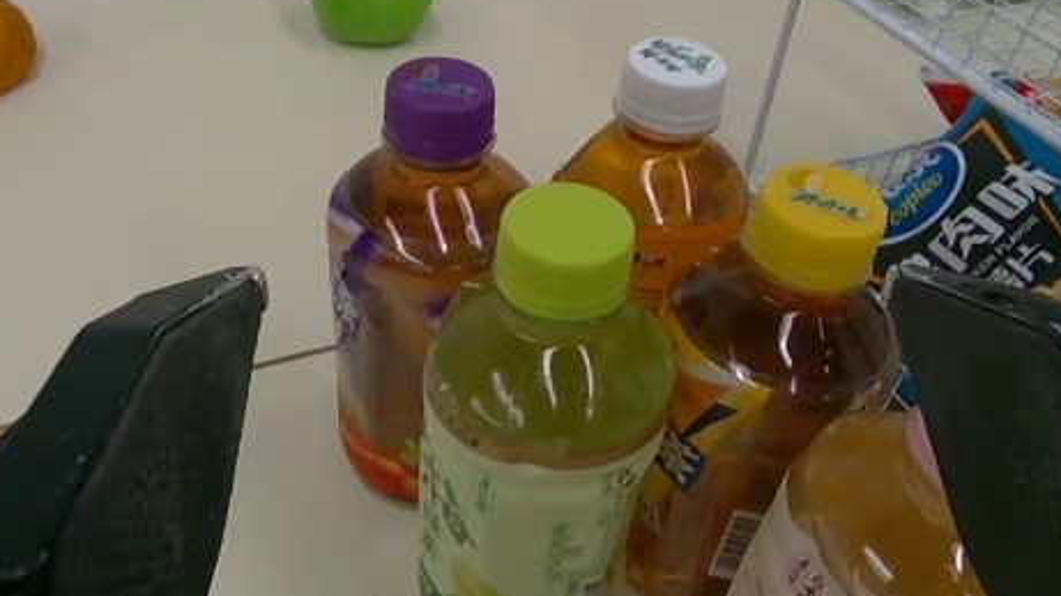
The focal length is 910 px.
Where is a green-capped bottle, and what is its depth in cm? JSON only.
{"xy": [551, 367], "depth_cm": 20.1}
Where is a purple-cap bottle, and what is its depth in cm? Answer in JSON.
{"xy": [438, 97], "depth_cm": 23.5}
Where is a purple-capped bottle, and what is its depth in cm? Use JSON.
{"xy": [417, 205], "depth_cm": 24.7}
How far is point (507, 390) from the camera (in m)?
0.201
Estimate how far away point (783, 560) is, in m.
0.202
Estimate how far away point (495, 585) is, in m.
0.236
